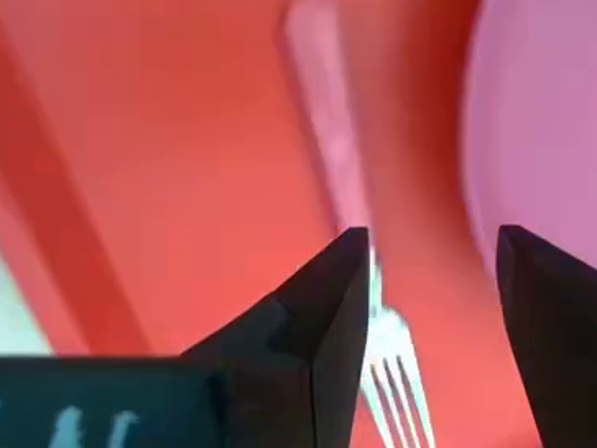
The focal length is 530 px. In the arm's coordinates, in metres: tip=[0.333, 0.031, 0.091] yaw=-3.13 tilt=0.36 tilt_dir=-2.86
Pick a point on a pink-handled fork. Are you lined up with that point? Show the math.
Pink-handled fork: pixel (328, 135)
Where the gripper would land: (317, 137)
Offset right in the picture ≈ 0.004 m
Offset up in the picture ≈ 0.000 m
Picture right, in the arm's axes = (cos(yaw), sin(yaw)) = (cos(-3.13), sin(-3.13)) = (-1.000, -0.012)
Picture up, in the arm's axes = (-sin(yaw), cos(yaw)) = (0.012, -1.000)
Move = offset right * picture right + offset up * picture up = 0.004 * (-1.000, -0.012) + 0.000 * (0.012, -1.000) = (-0.004, 0.000) m
Target = tip + move = (0.333, 0.031) + (-0.004, 0.000) = (0.329, 0.031) m
Length of the move = sqrt((-0.004)^2 + 0.000^2) = 0.004 m
Lined up (within 0.02 m)? 0.004 < 0.02, so yes
